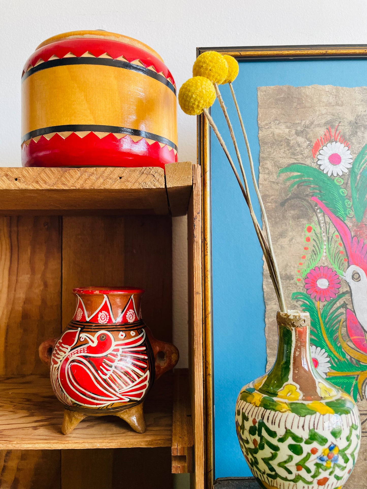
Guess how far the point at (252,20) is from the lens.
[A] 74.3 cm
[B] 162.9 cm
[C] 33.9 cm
A
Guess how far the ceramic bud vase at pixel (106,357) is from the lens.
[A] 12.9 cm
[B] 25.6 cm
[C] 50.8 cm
C
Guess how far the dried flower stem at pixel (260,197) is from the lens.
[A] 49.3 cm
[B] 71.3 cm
A
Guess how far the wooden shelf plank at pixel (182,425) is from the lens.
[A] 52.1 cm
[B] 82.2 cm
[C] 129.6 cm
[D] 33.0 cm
A
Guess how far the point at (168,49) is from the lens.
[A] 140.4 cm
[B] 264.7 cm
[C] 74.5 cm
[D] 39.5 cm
C
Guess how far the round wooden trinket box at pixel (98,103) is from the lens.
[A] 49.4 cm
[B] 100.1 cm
A
